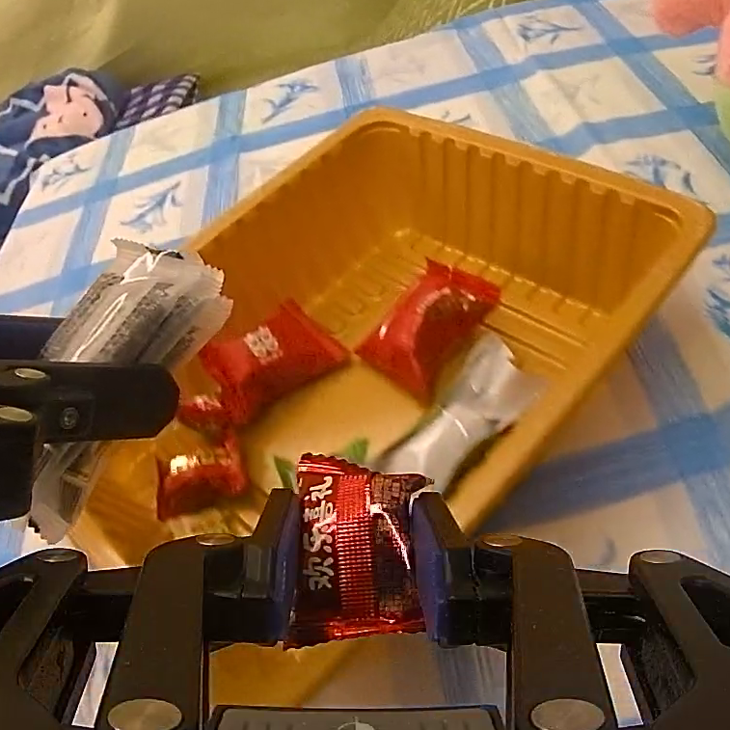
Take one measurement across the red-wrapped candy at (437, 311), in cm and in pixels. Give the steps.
Real span ≈ 6.2 cm
Opposite edges: (391, 378), (465, 272)
Apparent span = √((465 - 391)² + (378 - 272)²) = 129 px
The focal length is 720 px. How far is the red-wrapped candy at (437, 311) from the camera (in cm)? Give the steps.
Depth = focal length · real span / apparent span = 720 · 6.2 / 129 = 34.6 cm
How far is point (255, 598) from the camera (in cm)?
9.2
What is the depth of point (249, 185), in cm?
50.8
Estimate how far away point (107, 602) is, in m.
0.09
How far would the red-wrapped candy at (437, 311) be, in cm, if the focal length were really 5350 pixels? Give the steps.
Depth = focal length · real span / apparent span = 5350 · 6.2 / 129 = 257.1 cm
